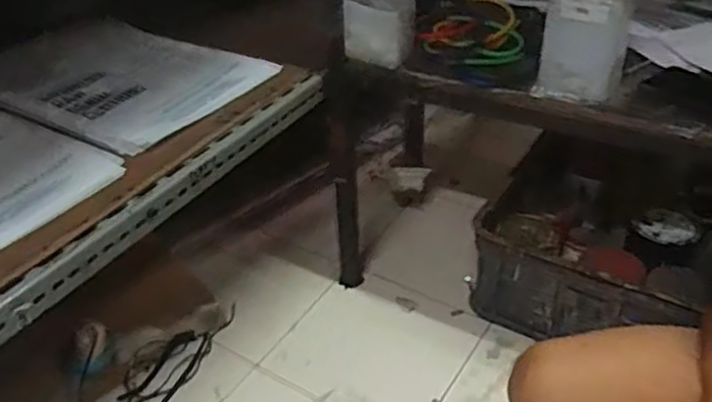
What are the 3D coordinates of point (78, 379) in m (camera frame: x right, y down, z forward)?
(-0.434, 0.280, 1.048)

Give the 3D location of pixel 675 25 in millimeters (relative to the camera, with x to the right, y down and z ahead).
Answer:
(472, -261, 1036)

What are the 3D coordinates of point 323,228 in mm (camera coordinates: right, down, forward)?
(-67, 56, 1401)

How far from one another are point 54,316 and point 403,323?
58.7cm

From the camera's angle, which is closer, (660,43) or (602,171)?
(660,43)

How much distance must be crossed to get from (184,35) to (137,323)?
734 millimetres

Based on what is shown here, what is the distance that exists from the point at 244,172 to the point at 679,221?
887mm

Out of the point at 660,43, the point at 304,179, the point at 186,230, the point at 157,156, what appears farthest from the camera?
the point at 304,179

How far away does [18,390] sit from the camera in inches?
39.99

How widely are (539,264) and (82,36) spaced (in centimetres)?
87.5

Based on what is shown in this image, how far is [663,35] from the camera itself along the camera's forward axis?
1.00m

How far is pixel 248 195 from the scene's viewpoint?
152.5 cm

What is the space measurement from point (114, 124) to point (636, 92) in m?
0.70

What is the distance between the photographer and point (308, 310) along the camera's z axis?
1.24 metres

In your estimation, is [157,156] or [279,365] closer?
[157,156]

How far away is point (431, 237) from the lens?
1.39m

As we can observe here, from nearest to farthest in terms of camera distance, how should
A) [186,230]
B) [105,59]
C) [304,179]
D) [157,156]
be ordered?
[157,156] → [105,59] → [186,230] → [304,179]

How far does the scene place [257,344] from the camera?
1.18 m

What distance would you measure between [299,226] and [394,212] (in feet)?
0.76

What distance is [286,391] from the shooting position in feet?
3.61

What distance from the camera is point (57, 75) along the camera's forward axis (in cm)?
105.9

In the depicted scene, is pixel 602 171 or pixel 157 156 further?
pixel 602 171

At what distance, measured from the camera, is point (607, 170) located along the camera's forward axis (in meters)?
1.35
